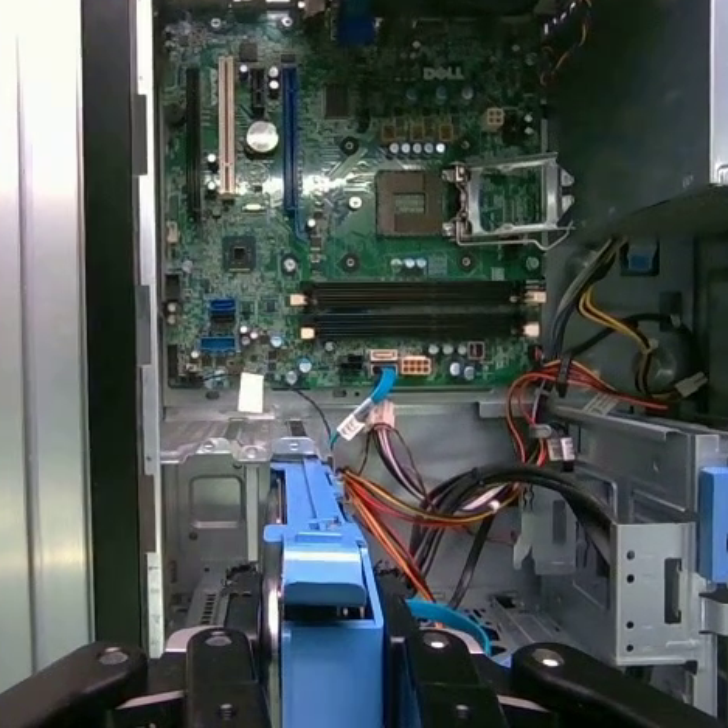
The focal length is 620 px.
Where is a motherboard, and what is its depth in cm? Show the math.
Position in the image: (322, 266)
Edges: (352, 45), (352, 384)
Size in the image = 384 − 45 = 339 px
Real size ≈ 21.6 cm
Distance = focal length × real size / size in the image = 620 × 21.6 / 339 = 39.5 cm
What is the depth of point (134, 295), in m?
0.240
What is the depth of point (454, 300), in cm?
39.0
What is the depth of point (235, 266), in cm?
39.3
